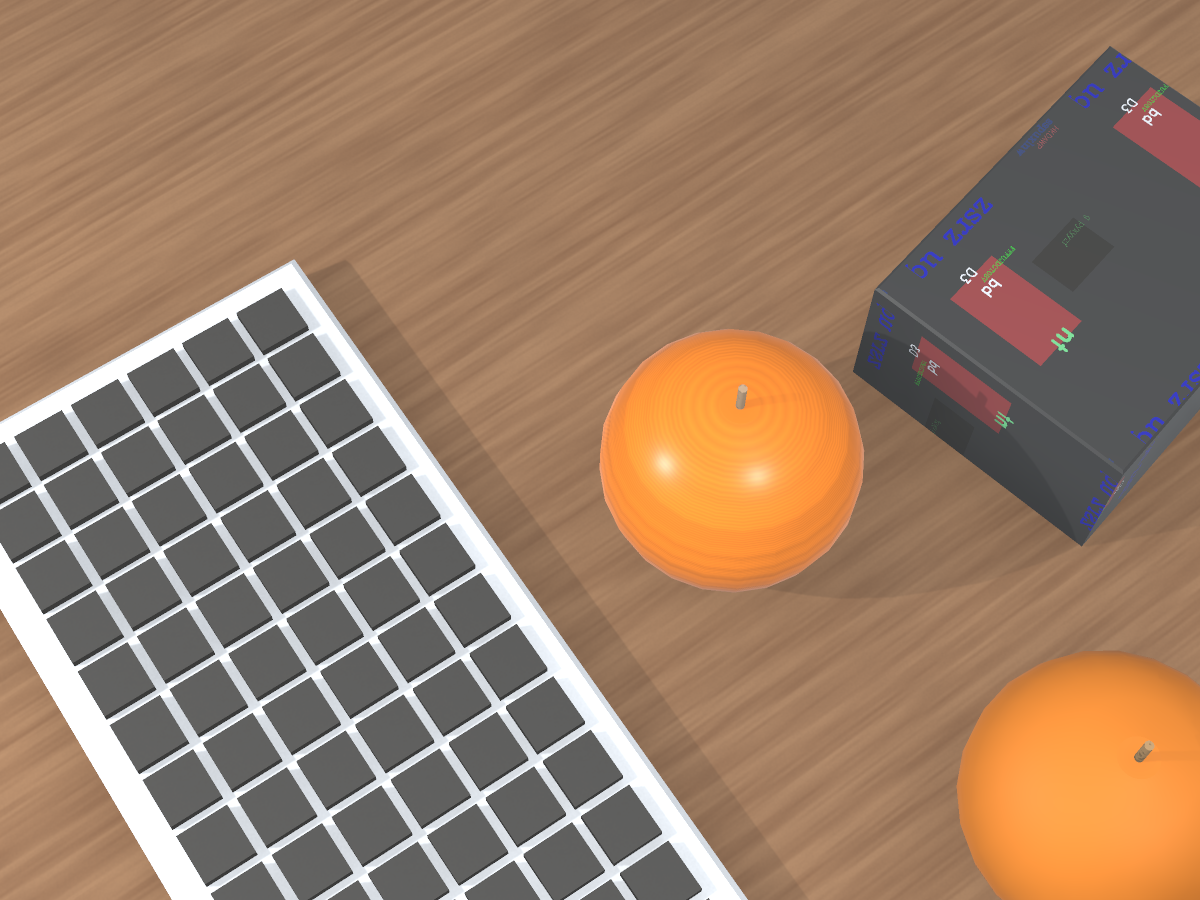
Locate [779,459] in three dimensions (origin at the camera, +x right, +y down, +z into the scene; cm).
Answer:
(4.9, 0.3, 55.9)

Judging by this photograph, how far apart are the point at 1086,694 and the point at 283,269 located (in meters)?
0.278

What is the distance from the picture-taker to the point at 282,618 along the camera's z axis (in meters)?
0.594

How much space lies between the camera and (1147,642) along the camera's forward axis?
0.609 metres

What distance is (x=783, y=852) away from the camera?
581 mm

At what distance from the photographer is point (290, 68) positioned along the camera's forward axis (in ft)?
2.274

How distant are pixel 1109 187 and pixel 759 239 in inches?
4.47

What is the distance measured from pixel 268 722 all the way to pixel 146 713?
1.34 inches

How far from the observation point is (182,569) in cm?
59.7

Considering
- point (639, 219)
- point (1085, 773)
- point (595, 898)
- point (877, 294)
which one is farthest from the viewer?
point (639, 219)

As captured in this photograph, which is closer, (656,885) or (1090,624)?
(656,885)

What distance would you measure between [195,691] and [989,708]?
0.220 m

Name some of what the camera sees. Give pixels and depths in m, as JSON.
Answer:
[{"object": "box", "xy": [1059, 302], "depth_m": 0.597}]

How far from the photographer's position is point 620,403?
58.3cm

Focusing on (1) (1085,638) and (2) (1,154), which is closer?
(1) (1085,638)

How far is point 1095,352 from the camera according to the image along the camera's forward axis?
0.590 meters

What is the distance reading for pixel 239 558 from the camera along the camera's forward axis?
0.602 m

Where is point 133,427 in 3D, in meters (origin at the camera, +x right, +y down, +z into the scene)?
(-0.140, -0.007, 0.618)
